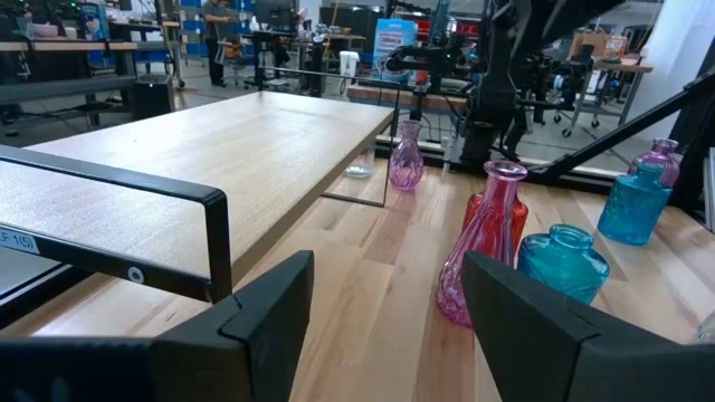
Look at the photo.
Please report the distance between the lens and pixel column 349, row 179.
64.1 centimetres
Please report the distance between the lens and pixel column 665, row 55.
436.5 centimetres
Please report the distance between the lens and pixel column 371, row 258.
41.9 centimetres
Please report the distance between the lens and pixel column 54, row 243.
15.0 centimetres
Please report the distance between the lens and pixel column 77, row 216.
16.6 centimetres
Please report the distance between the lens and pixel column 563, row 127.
497.0 centimetres
